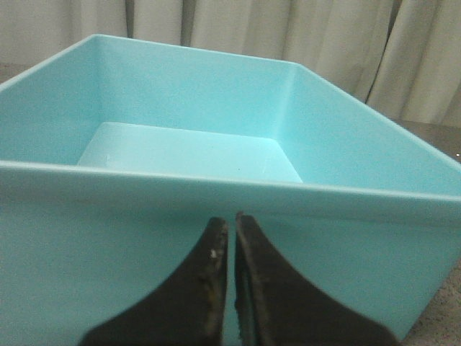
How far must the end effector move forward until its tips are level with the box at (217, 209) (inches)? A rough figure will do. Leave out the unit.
1
